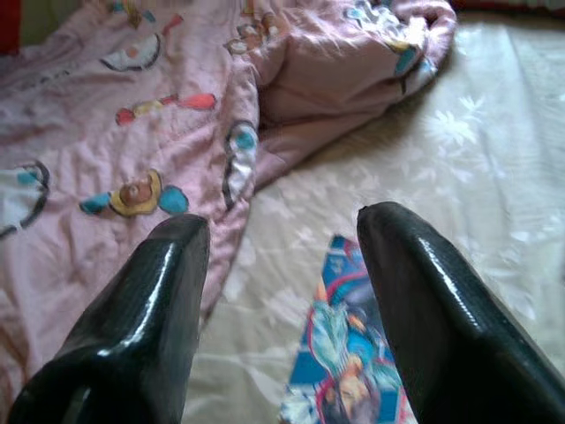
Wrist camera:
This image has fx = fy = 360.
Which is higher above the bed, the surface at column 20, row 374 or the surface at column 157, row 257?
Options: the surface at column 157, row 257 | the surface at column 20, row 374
the surface at column 157, row 257
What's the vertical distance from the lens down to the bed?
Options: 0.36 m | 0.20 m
0.36 m
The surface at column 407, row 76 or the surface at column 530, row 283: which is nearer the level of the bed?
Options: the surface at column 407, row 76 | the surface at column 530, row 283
the surface at column 530, row 283
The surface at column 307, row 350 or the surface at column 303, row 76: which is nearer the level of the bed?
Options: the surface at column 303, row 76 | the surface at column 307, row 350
the surface at column 307, row 350
